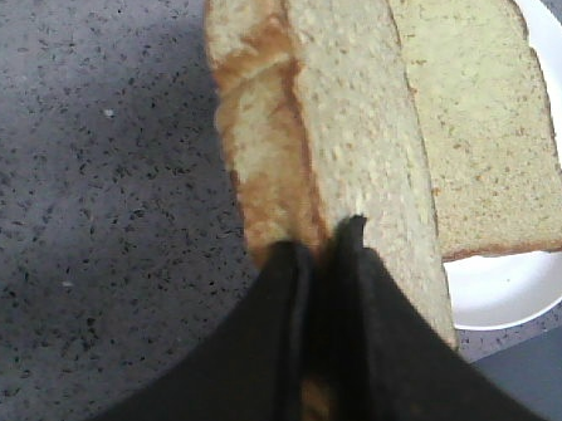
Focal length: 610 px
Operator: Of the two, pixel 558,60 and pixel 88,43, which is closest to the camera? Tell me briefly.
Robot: Should be pixel 88,43.
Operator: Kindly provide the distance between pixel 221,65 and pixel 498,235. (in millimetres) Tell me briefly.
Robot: About 193 millimetres.
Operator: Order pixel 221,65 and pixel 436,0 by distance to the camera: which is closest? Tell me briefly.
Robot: pixel 221,65
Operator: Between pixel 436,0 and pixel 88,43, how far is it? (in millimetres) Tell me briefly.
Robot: Approximately 157 millimetres.
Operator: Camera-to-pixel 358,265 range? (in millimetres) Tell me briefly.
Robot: I'd estimate 108 millimetres.
